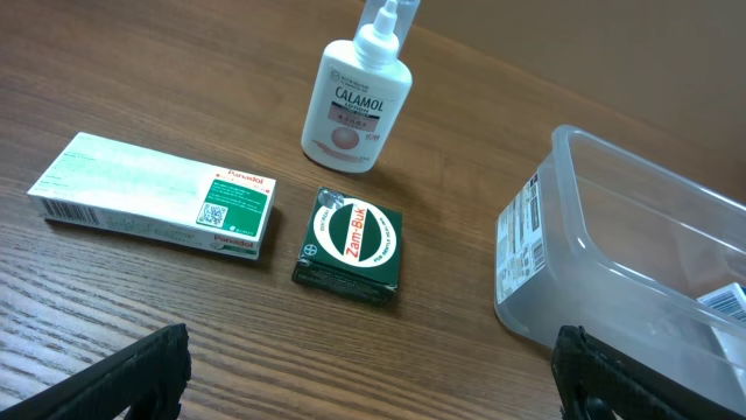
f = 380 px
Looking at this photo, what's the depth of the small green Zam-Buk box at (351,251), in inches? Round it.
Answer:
9
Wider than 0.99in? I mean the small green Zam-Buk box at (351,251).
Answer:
yes
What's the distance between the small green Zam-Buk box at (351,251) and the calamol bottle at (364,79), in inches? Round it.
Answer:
4
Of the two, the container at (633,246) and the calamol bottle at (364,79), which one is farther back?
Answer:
container
